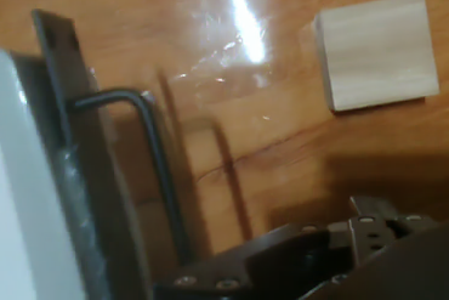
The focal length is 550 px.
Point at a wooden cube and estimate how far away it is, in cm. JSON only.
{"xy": [373, 34], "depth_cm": 31.1}
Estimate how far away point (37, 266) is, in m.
0.180
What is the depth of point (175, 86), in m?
0.367
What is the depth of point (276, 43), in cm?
36.8
